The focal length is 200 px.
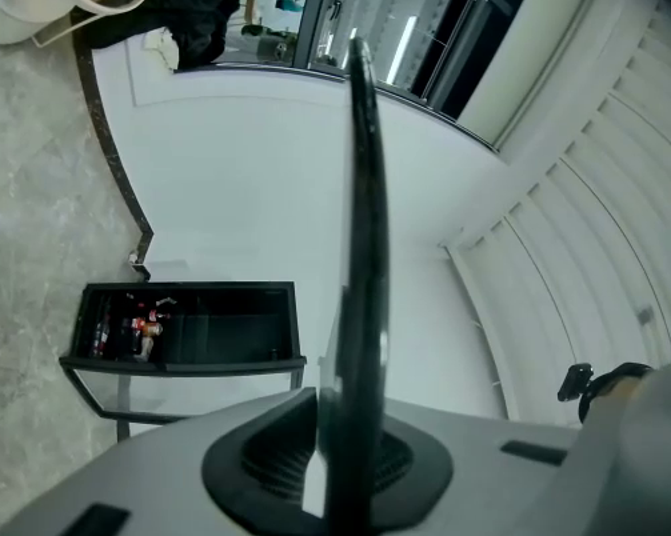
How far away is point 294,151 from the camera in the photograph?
3.265 feet

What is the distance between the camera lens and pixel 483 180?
1320 mm

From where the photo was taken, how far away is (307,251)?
4.926ft

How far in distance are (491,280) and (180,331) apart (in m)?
2.406

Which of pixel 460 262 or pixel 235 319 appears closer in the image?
pixel 235 319

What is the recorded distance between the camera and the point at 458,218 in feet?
5.396

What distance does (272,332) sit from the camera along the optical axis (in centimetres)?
102.1

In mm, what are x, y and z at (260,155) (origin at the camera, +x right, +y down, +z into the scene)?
(-381, -604, 969)

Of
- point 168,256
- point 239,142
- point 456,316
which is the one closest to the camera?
point 239,142

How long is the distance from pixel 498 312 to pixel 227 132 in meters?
2.342

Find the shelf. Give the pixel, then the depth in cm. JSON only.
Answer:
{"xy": [208, 332], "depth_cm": 90.9}

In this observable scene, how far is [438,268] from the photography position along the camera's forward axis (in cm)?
187.4

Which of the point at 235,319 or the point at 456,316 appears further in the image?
the point at 456,316

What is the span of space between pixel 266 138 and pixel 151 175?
69.8cm

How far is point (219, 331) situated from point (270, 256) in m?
0.633

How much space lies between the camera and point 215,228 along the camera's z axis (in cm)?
128.2

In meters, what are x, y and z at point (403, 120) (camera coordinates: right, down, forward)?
(0.366, -0.789, 0.950)

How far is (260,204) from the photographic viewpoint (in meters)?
1.219
